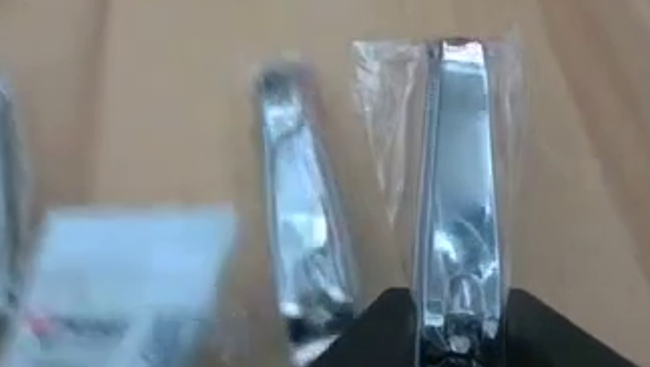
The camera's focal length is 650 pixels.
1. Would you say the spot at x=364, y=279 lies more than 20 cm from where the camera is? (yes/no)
no
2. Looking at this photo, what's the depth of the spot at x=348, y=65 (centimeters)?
approx. 16.4 cm
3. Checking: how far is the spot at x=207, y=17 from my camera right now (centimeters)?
approx. 18.4 cm
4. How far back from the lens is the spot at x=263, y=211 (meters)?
approx. 0.143 m
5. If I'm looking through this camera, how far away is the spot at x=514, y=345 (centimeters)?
approx. 8.7 cm
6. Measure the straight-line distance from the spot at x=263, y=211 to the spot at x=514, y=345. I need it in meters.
approx. 0.070 m
